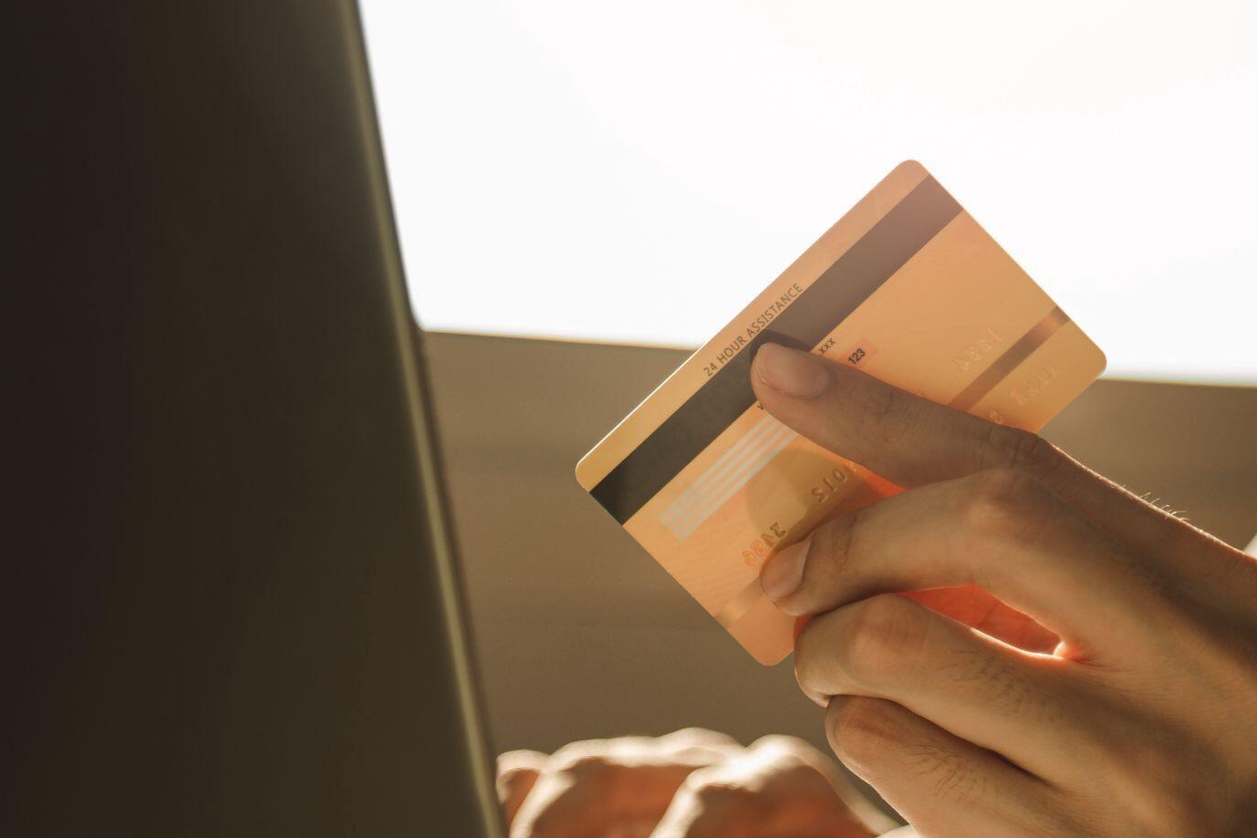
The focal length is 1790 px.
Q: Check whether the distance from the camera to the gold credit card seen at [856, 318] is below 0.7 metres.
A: yes
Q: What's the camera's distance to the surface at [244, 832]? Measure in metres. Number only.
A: 0.229
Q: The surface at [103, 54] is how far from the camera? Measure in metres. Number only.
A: 0.229
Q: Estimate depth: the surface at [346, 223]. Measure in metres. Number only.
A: 0.224
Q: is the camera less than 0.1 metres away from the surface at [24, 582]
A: no
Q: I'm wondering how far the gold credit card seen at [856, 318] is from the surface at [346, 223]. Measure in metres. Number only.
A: 0.114
